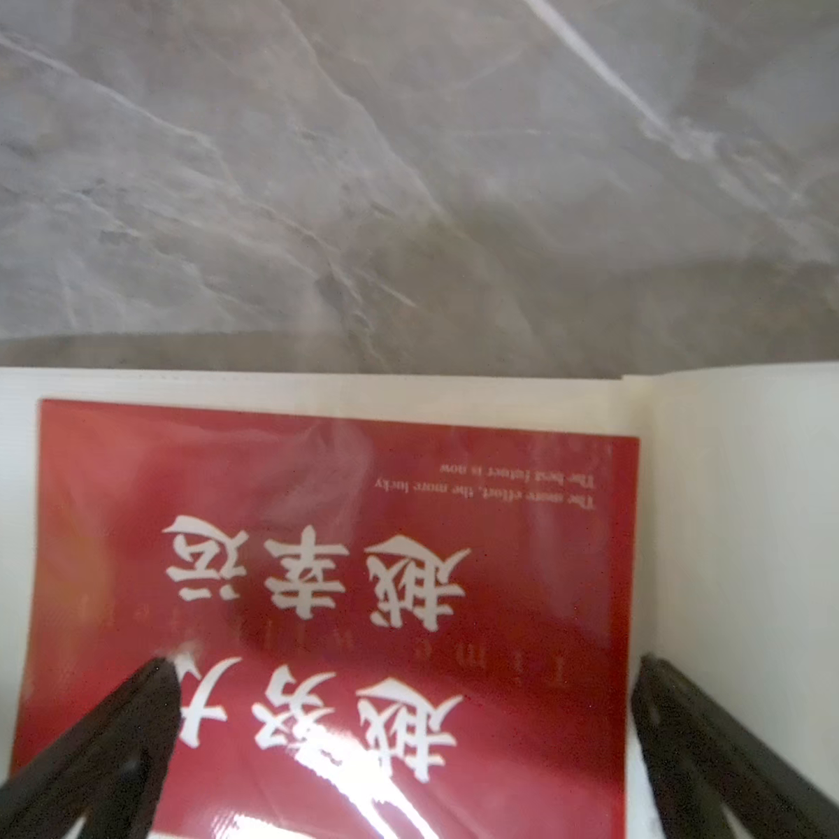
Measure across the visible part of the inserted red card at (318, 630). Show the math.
True span ~ 14.3 cm
Opposite edges: (31, 613), (627, 650)
Span in the image = sqrt((627 - 31)**2 + (650 - 613)**2) = 597 px
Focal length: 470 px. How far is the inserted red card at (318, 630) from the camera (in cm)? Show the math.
Depth = focal length * true span / span in the image = 470 * 14.3 / 597 = 11.3 cm
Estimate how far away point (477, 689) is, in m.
0.102
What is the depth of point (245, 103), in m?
0.129
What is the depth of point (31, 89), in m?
0.135
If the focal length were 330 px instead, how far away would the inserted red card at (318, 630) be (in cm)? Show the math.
Depth = focal length * true span / span in the image = 330 * 14.3 / 597 = 7.9 cm
